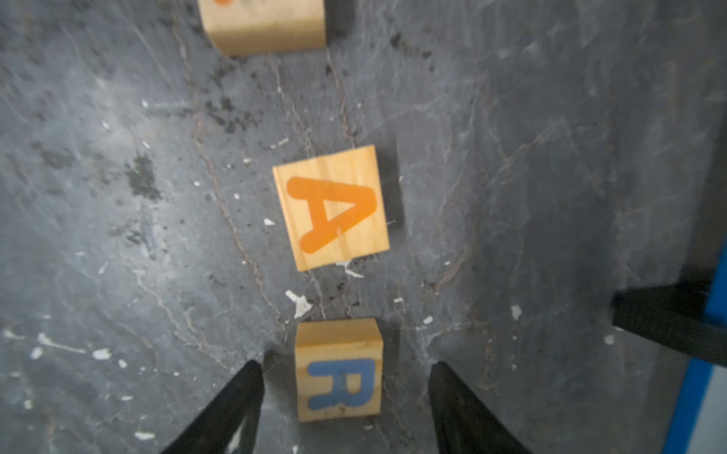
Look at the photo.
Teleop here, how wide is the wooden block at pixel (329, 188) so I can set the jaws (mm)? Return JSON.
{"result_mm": 29}
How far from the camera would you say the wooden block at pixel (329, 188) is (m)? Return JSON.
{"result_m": 0.072}
